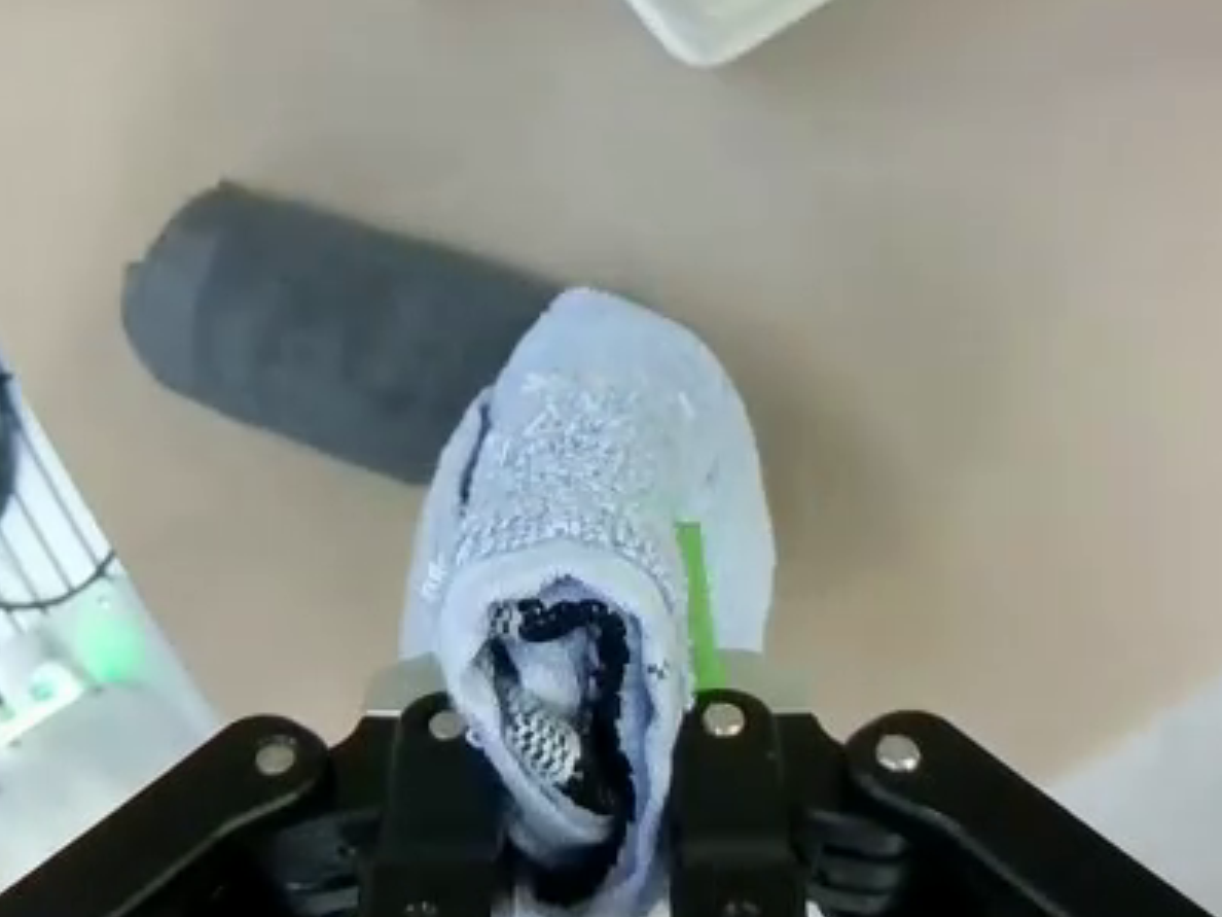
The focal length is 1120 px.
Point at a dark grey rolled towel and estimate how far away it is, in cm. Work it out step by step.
Pixel: (316, 331)
Edge pixels: (290, 436), (365, 223)
Size in pixels = sqrt((365 - 290)^2 + (436 - 223)^2) = 226 px
True size ≈ 8.1 cm
Distance from the camera = focal length * true size / size in pixels = 1120 * 8.1 / 226 = 40.1 cm
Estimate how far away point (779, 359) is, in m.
0.420
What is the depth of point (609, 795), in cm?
10.0
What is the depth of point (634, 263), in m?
0.429
